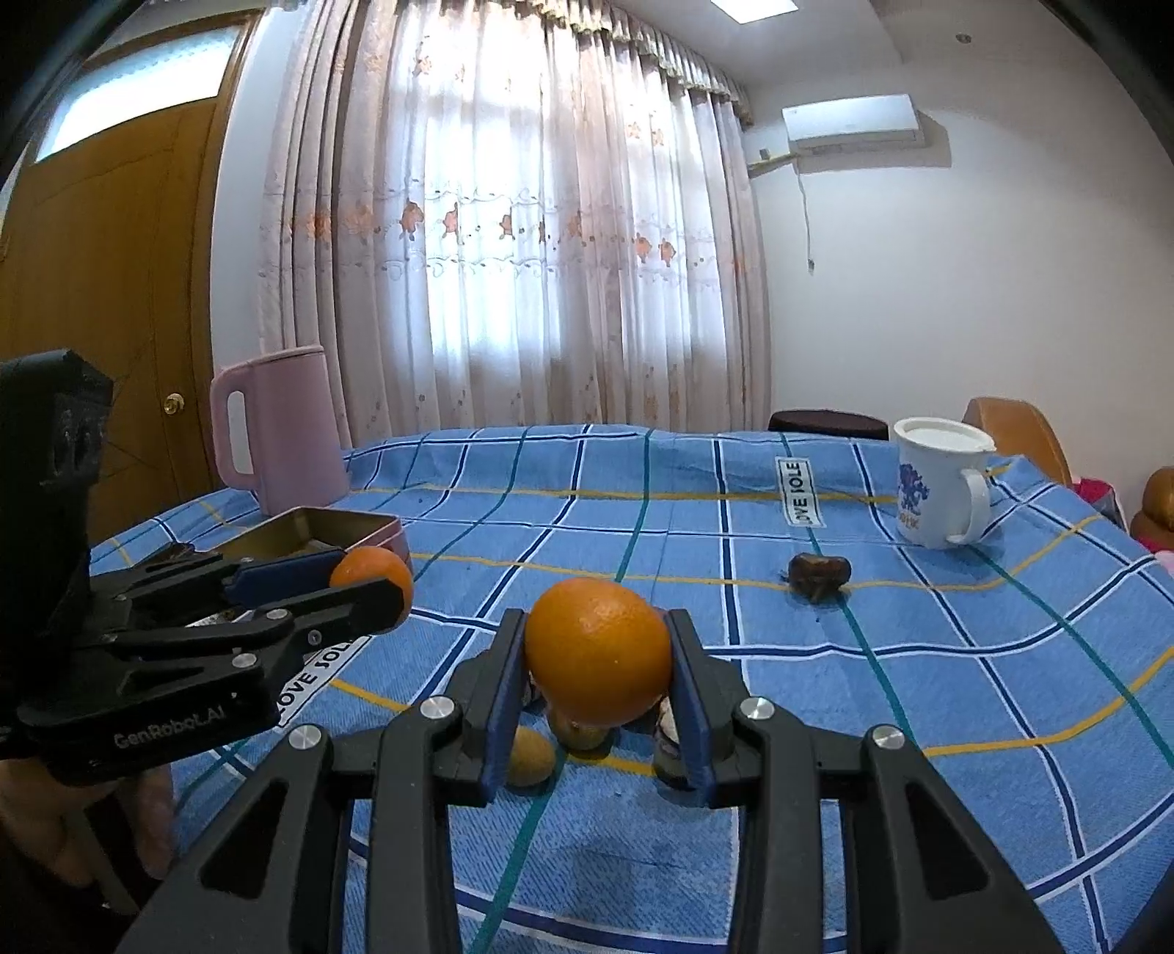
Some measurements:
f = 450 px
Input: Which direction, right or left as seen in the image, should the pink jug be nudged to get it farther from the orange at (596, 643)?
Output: left
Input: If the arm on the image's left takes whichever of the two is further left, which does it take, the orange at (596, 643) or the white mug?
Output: the orange
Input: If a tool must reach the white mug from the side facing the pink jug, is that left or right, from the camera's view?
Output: left
